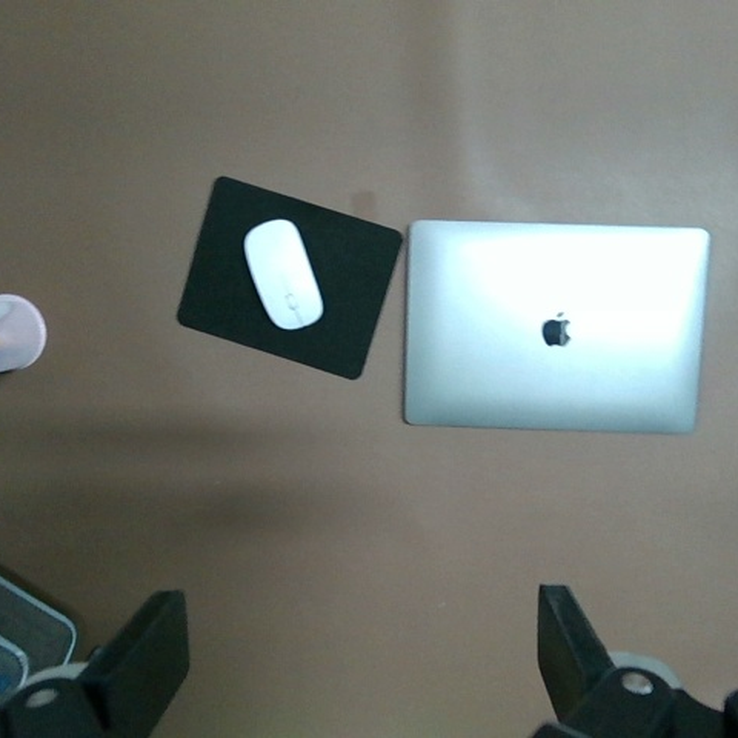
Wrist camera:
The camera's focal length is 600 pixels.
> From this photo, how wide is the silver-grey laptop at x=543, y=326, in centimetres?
about 20.9 cm
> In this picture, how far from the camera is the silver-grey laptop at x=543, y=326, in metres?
about 0.614 m
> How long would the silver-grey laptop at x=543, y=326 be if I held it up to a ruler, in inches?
about 11.9 in
